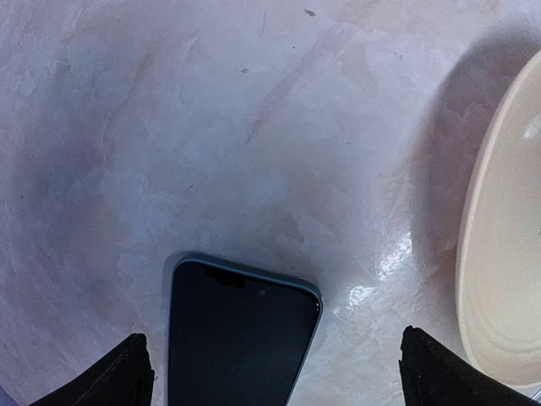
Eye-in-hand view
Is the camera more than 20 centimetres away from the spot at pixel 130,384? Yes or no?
no
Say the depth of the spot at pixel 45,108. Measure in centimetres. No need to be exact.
13 centimetres
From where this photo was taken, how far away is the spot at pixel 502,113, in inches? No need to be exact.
3 inches
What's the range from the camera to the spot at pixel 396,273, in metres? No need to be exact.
0.13 metres
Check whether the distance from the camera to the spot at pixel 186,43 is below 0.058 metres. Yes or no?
no
